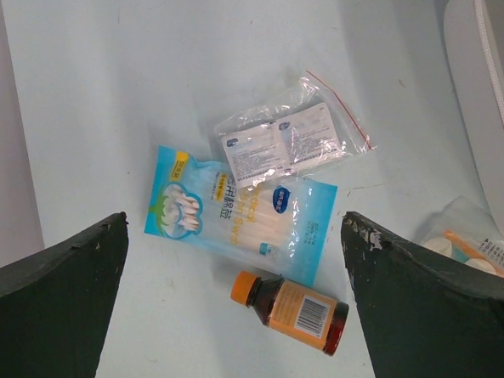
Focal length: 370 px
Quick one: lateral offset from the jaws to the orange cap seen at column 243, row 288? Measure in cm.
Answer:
right: 0.7 centimeters
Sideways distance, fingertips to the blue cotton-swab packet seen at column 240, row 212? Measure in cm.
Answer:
right: 0.5 centimeters
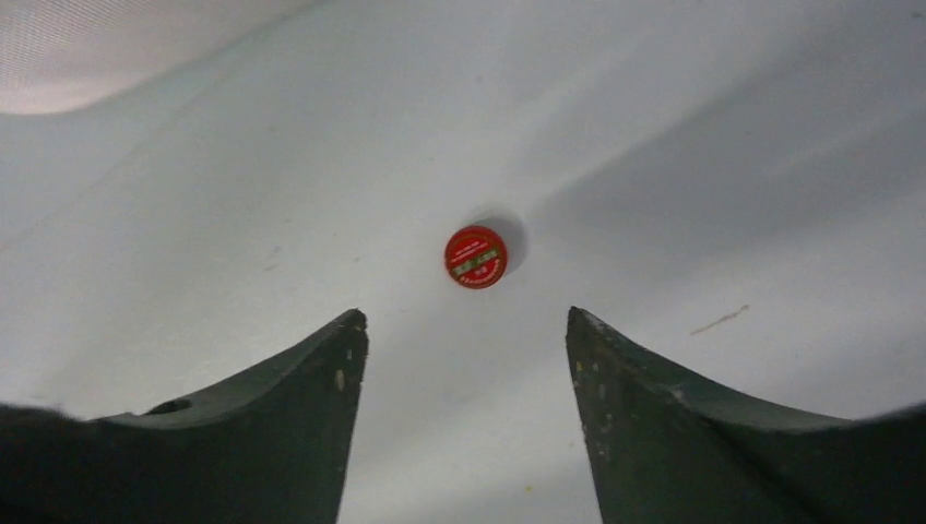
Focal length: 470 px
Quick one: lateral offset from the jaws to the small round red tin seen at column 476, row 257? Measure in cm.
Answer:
right: 0.4 centimeters
